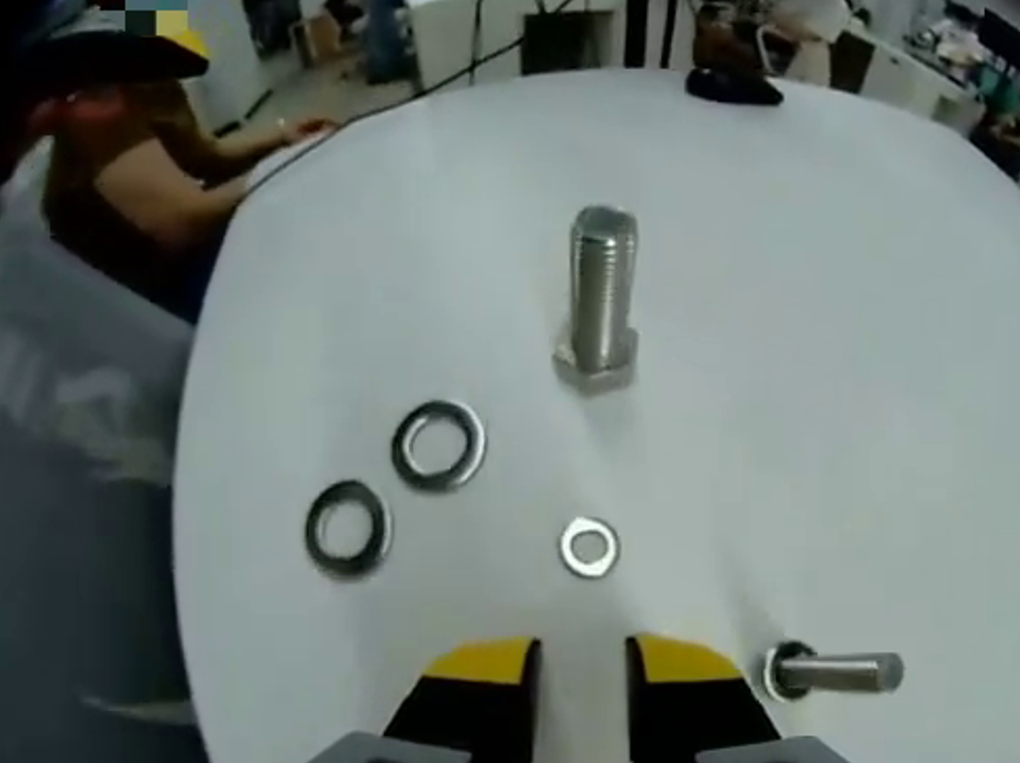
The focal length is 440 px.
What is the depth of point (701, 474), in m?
0.15
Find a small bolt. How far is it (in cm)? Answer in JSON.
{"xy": [833, 670], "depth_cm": 8.6}
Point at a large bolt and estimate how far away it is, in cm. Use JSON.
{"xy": [597, 301], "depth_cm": 13.0}
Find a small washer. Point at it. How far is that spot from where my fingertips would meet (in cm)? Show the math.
Where the fingertips would meet: at (578, 647), depth ≈ 12.5 cm
Small washer: at (591, 545), depth ≈ 14.1 cm
Ahead = object depth − fingertip depth = 14.1 − 12.5 = 1.6 cm
Right of the fingertips ≈ 0.4 cm
Down from the fingertips ≈ -2.9 cm
Total distance = √(ahead² + right² + down²) = √(1.6² + 0.4² + (-2.9)²) = 3.3 cm
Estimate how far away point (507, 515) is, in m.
0.14
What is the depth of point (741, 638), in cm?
12.5
